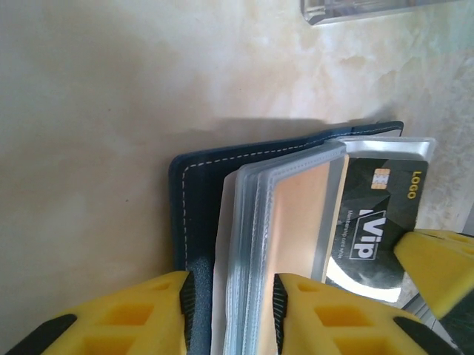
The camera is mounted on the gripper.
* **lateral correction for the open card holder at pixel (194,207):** Left
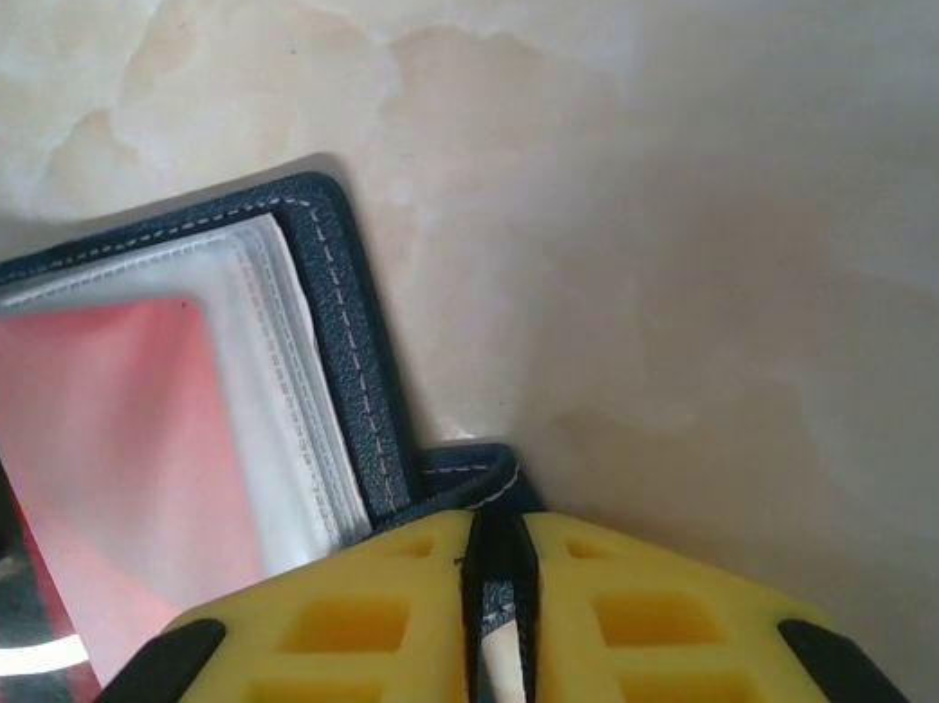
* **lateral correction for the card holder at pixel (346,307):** Left
